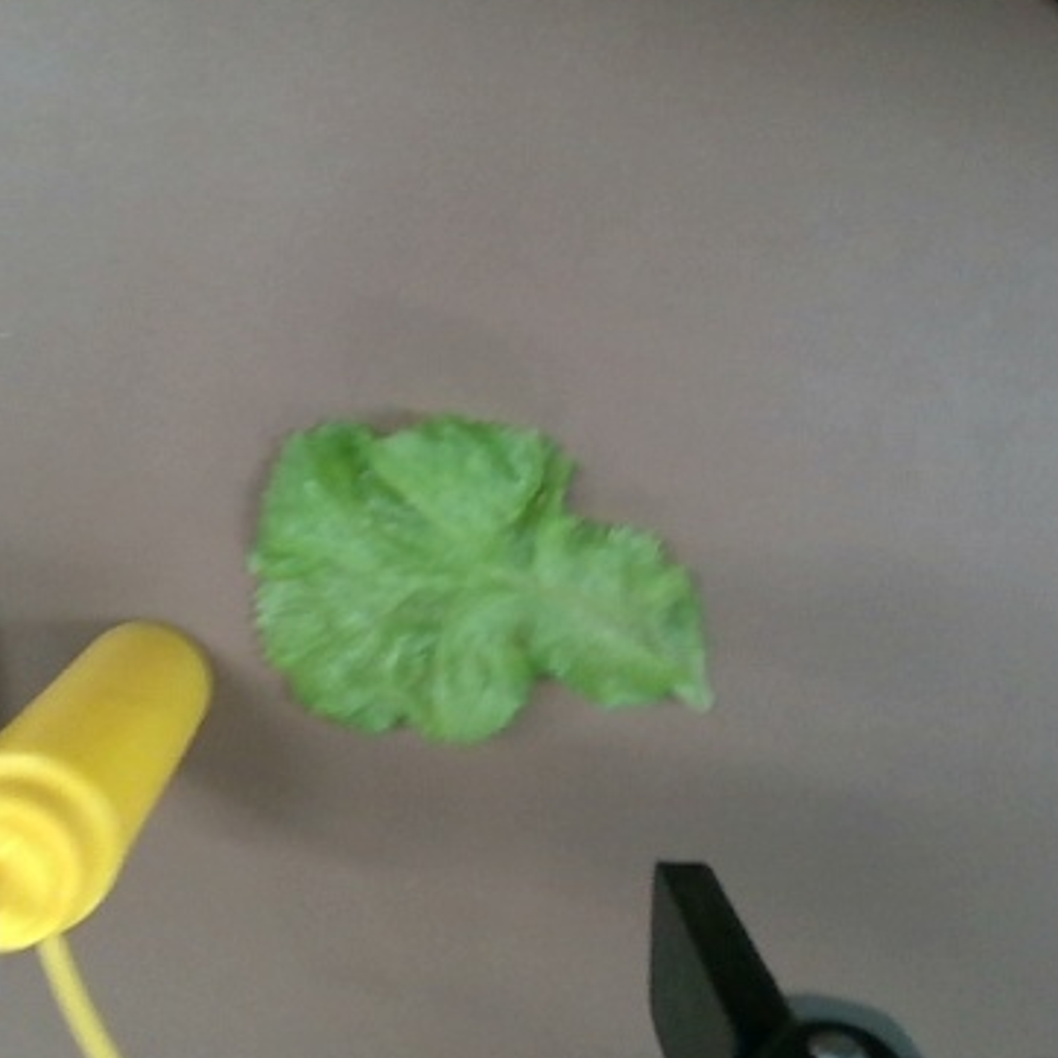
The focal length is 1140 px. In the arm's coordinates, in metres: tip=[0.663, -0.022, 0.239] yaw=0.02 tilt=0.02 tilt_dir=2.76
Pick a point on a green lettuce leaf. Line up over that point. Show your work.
Green lettuce leaf: at (434, 580)
Going straight down, the gripper lands at: (380, 579)
Gap right in the picture: about 0.019 m
Gap up in the picture: about 0.000 m
Picture right, in the arm's axes = (cos(yaw), sin(yaw)) = (cos(0.02), sin(0.02)) = (1.000, 0.020)
Picture up, in the arm's axes = (-sin(yaw), cos(yaw)) = (-0.020, 1.000)
Move = gap right * picture right + gap up * picture up = 0.019 * (1.000, 0.020) + 0.000 * (-0.020, 1.000) = (0.019, 0.000) m
Goal = tip + move = (0.663, -0.022) + (0.019, 0.000) = (0.682, -0.022) m
Distance to move = sqrt(0.019^2 + 0.000^2) = 0.019 m
Lined up already (within 0.02 m)? 0.019 < 0.02, so yes
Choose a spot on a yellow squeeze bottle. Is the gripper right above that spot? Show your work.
Yellow squeeze bottle: at (56, 793)
Going straight down, the gripper lands at: (380, 579)
Gap right in the picture: about -0.074 m
Gap up in the picture: about -0.028 m
Picture right, in the arm's axes = (cos(yaw), sin(yaw)) = (cos(0.02), sin(0.02)) = (1.000, 0.020)
Picture up, in the arm's axes = (-sin(yaw), cos(yaw)) = (-0.020, 1.000)
Move = gap right * picture right + gap up * picture up = -0.074 * (1.000, 0.020) + (-0.028) * (-0.020, 1.000) = (-0.073, -0.029) m
Goal = tip + move = (0.663, -0.022) + (-0.073, -0.029) = (0.590, -0.051) m
Distance to move = sqrt((-0.073)^2 + (-0.029)^2) = 0.079 m
Lined up (within 0.02 m)? 0.079 >= 0.02, so no
